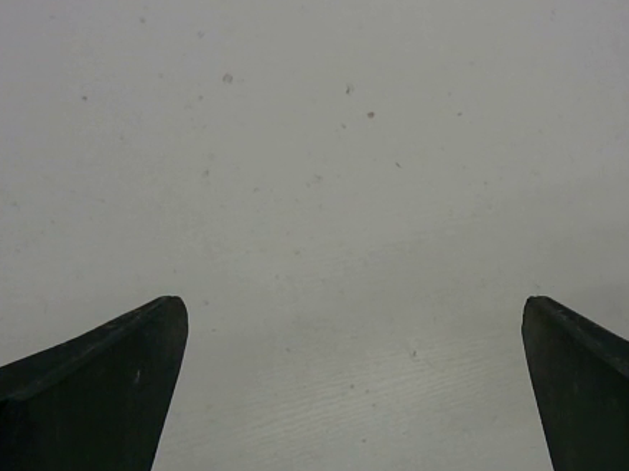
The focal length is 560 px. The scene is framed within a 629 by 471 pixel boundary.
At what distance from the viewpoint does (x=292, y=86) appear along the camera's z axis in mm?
425

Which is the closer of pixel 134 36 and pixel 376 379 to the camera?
pixel 376 379

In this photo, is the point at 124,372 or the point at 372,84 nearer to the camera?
the point at 124,372

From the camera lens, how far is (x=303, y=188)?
386mm

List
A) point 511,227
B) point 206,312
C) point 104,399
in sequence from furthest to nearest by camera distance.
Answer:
point 511,227, point 206,312, point 104,399

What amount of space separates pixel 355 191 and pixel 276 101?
0.303 feet

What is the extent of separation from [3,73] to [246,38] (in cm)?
16.8

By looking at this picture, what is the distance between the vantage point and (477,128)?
42.5 centimetres

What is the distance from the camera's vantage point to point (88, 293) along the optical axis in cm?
34.2

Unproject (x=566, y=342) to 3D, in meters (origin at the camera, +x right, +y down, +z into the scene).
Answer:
(0.053, 0.023, 0.113)

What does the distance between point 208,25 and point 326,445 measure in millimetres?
321

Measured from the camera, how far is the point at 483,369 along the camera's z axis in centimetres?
34.0

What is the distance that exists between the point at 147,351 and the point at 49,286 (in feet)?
0.79

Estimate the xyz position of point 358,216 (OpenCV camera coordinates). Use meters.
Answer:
(0.030, -0.013, 0.381)

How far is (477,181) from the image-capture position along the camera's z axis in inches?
15.83

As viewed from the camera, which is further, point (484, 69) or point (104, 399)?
point (484, 69)

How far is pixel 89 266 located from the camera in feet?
1.15

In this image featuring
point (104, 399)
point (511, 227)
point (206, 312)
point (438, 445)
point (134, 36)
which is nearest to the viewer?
point (104, 399)

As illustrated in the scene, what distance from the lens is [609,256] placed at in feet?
1.26

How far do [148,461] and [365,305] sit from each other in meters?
0.23

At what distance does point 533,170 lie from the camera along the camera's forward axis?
1.352 feet

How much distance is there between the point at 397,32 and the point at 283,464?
342 millimetres

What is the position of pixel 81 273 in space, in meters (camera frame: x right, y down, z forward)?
(-0.137, 0.023, 0.347)
